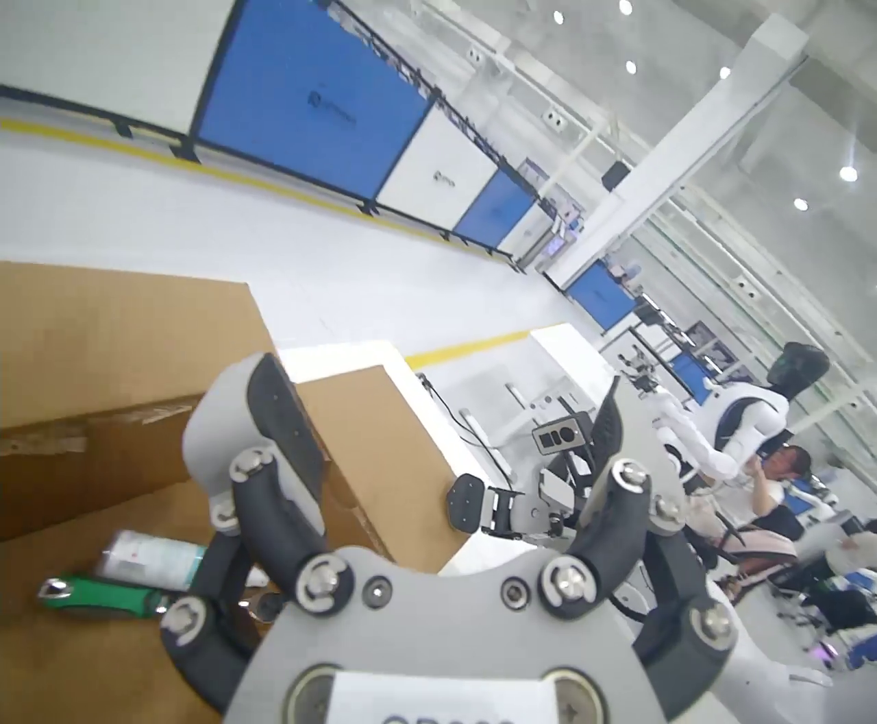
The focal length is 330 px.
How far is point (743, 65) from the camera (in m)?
3.79
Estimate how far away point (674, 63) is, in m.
4.72
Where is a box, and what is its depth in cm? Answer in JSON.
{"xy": [111, 360], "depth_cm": 22.0}
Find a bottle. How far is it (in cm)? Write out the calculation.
Location: (141, 559)
Edge pixels: (145, 585), (155, 536)
Size in pixels = √((155 − 145)² + (585 − 536)²) = 50 px
Actual size ≈ 3.9 cm
Depth = focal length × actual size ÷ size in pixels = 330 × 3.9 ÷ 50 = 25.7 cm
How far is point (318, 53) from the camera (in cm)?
184.3
